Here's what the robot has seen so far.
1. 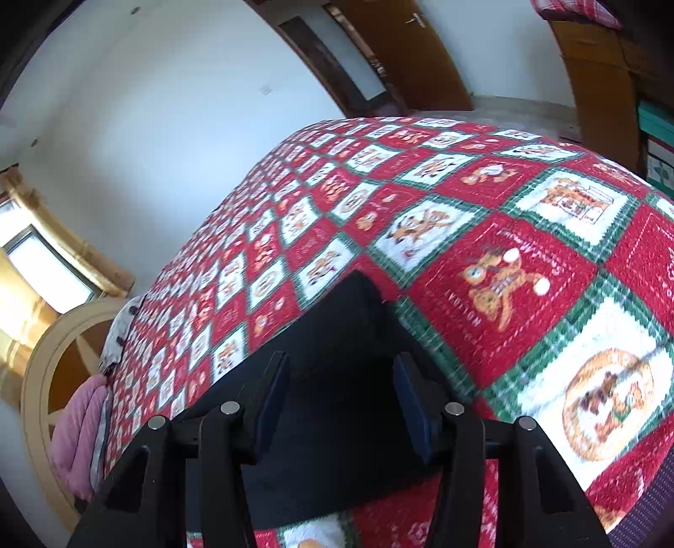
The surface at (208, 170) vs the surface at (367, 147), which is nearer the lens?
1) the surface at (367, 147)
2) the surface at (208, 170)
1
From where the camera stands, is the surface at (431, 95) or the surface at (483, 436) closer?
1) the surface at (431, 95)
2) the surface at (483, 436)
2
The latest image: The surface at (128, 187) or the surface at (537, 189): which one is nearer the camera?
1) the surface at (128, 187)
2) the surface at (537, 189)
2
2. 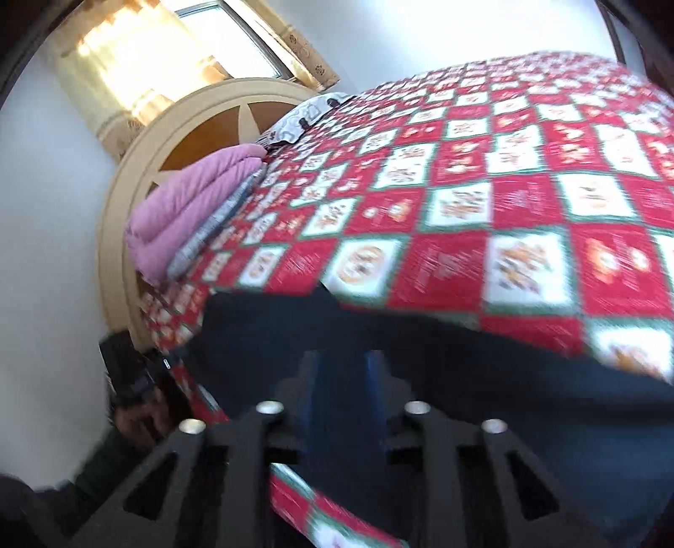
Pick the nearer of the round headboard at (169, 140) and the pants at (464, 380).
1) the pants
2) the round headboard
1
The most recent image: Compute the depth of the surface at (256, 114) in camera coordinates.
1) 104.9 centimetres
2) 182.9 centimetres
1
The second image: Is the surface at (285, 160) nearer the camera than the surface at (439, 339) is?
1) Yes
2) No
2
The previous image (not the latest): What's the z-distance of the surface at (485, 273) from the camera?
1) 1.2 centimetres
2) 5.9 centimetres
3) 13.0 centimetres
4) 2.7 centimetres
3
